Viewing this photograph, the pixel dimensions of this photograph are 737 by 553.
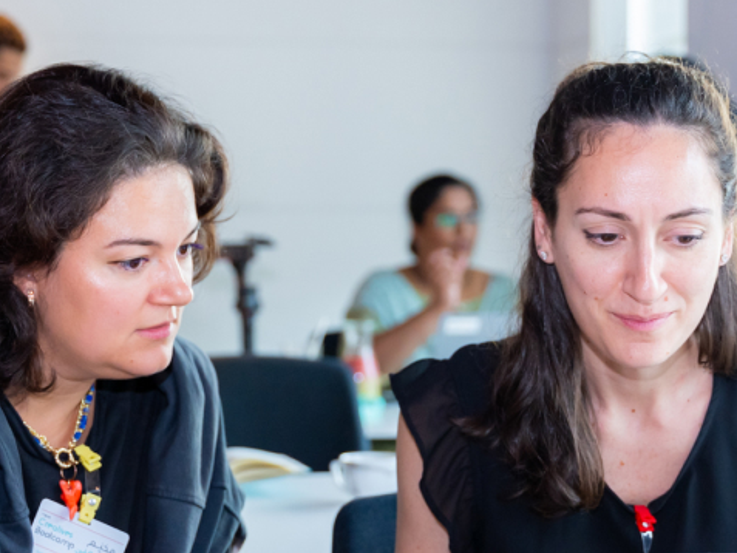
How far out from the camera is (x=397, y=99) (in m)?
5.42

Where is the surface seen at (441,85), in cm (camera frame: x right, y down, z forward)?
(29, -77, 546)

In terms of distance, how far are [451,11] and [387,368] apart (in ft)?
6.97

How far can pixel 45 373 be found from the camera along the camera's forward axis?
4.99 ft

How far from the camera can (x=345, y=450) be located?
9.57 feet

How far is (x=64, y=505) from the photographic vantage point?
1.53m

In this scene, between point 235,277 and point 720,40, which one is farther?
point 235,277

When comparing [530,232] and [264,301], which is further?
[264,301]

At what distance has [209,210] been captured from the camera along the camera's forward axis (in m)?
1.66

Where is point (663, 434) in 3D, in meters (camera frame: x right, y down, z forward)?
(0.36, 0.19, 1.65)

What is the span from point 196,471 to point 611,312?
20.5 inches

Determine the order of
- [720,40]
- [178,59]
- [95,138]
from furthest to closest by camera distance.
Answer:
[178,59]
[720,40]
[95,138]

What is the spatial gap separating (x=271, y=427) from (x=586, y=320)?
4.99 feet

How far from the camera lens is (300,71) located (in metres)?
5.31

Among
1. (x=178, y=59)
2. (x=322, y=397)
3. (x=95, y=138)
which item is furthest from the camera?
(x=178, y=59)

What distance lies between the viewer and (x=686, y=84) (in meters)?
1.59

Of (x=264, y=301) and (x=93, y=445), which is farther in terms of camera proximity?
(x=264, y=301)

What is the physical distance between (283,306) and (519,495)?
3.79 m

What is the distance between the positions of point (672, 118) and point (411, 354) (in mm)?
2292

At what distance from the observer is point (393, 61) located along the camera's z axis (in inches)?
213

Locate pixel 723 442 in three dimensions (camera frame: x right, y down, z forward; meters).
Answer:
(0.43, 0.20, 1.62)

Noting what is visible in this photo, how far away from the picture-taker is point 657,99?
5.11 ft

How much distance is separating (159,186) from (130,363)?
0.67 feet
